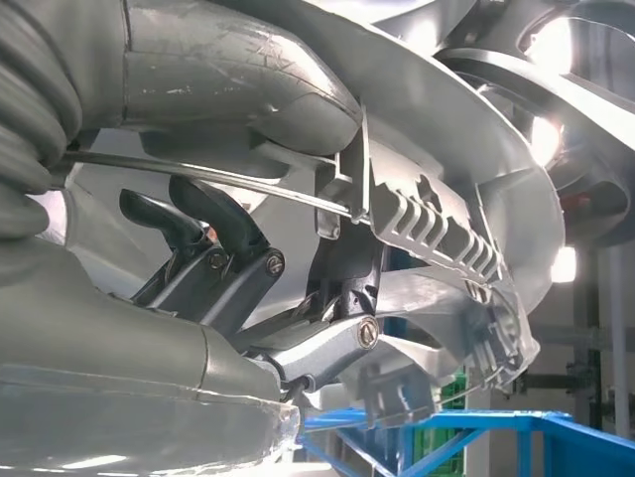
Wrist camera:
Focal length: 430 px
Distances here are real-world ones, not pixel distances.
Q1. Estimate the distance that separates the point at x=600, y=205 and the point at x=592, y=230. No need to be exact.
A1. 17 millimeters

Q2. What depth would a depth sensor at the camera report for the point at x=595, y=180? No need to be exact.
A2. 238 millimeters

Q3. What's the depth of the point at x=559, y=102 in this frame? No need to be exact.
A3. 222 millimeters

